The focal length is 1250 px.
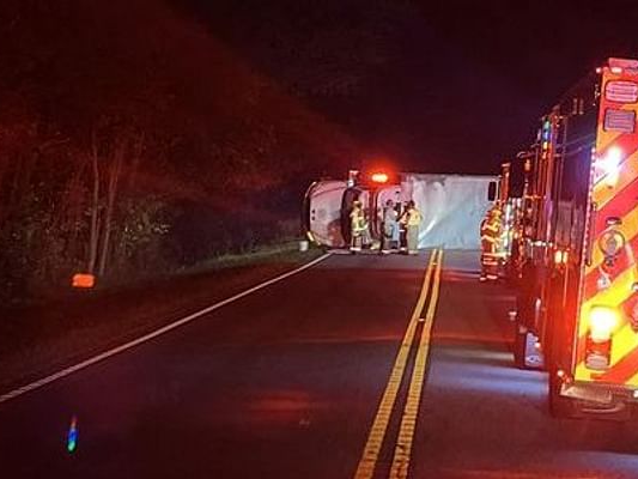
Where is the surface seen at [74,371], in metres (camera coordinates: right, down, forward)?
(-2.45, 1.33, 12.62)

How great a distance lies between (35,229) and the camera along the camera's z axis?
26359 mm

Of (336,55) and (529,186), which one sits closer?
(529,186)

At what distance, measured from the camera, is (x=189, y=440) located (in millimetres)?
9250

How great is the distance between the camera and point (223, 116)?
3325 cm

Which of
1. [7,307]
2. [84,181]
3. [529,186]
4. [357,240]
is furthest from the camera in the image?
[357,240]

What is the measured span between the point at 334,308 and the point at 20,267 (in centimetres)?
762

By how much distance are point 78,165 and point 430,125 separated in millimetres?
47655

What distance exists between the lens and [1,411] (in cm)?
1029

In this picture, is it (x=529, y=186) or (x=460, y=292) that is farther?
(x=460, y=292)

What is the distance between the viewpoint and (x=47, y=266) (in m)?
26.9

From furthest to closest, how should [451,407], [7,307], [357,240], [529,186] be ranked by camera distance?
[357,240], [7,307], [529,186], [451,407]

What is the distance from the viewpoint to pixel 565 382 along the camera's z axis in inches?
375

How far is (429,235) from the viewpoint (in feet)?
152

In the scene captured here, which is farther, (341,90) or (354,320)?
(341,90)

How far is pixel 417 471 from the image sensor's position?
829 cm

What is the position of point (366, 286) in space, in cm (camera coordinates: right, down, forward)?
(97, 96, 2539)

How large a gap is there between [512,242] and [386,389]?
296 inches

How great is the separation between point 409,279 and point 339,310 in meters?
8.10

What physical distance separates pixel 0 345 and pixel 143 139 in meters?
16.3

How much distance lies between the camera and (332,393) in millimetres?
11492

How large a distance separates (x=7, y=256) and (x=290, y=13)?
1640cm

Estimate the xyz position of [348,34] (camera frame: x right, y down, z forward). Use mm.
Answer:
(1000, -6856, 41832)
